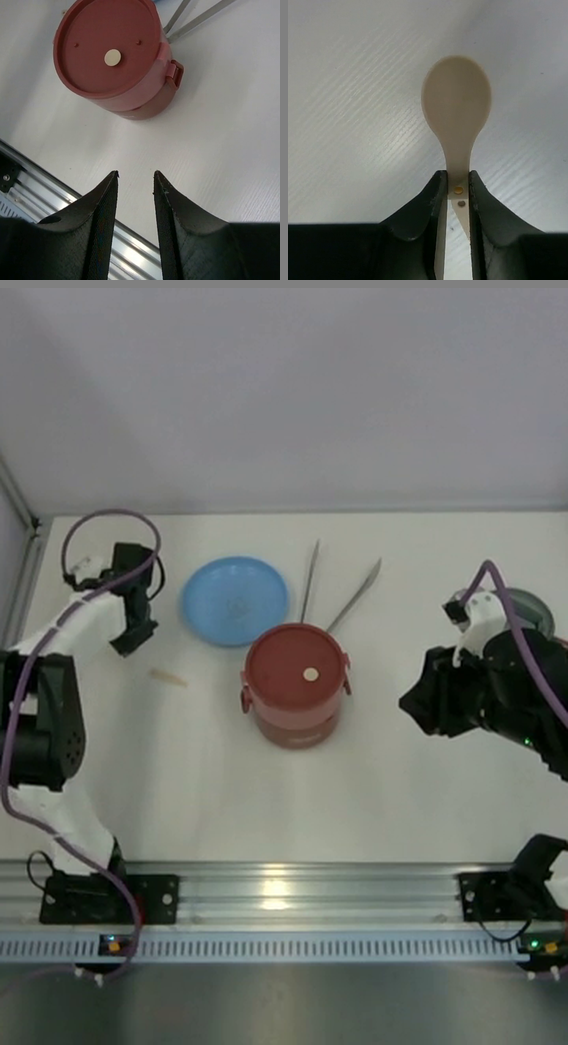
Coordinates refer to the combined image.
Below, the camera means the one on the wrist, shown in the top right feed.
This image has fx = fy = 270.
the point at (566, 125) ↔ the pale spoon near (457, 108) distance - 9.7 cm
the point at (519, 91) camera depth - 17.9 cm
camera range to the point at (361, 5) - 17.6 cm
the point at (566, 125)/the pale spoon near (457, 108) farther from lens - the point at (566, 125)
